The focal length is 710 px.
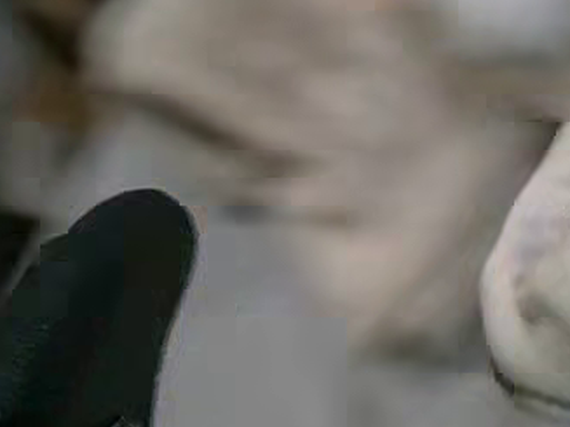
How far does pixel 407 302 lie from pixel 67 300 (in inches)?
6.09

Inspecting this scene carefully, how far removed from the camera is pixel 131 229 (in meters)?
0.088

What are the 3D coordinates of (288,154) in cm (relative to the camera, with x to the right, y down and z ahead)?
(0.2, -2.3, 28.5)

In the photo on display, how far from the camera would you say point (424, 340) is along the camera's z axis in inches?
8.87

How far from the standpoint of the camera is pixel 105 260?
3.17 inches

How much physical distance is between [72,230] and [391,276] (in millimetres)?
145

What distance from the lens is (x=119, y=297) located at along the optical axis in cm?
7.9

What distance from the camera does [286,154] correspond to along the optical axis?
28.7cm

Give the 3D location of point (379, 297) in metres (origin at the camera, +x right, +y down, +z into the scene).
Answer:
(0.029, 0.026, 0.221)

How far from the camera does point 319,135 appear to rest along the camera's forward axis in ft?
0.865

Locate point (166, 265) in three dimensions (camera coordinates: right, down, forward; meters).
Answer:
(-0.015, 0.007, 0.094)

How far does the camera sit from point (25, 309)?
0.072 metres

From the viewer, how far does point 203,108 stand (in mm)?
324

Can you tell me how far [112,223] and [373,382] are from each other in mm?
181

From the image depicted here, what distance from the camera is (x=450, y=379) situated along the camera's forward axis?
0.732ft

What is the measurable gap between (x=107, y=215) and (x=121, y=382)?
21mm
